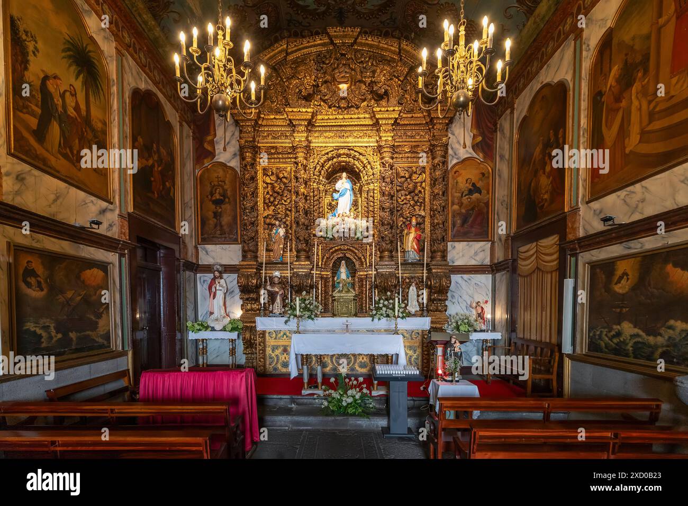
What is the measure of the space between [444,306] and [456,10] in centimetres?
700

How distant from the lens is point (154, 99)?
24.2 feet

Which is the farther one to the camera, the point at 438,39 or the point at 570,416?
the point at 438,39

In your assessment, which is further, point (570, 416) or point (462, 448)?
point (570, 416)

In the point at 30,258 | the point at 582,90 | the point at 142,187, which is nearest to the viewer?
the point at 30,258

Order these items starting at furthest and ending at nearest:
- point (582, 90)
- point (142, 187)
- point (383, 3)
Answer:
point (383, 3) > point (142, 187) > point (582, 90)

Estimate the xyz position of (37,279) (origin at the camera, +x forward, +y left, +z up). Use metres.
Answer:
(4.14, 3.81, -0.33)

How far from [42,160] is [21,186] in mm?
552

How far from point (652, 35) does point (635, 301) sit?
3.47m

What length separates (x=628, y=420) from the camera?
4.34m

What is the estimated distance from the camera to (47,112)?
4473 millimetres

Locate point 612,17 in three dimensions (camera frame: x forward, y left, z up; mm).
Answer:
(5070, -4072, 3582)

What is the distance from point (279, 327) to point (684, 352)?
6.53 m

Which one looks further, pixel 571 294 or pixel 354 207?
pixel 354 207

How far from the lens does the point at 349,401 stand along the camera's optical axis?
587 cm

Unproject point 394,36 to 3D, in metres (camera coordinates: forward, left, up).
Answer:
(9.06, -1.36, 5.87)

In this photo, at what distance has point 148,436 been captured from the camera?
292 cm

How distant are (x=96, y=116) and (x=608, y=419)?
30.5 ft

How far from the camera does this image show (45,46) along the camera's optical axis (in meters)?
4.43

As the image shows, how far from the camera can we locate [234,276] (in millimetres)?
9180

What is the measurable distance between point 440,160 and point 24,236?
8399 millimetres

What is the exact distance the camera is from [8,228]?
12.3ft

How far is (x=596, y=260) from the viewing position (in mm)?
5238
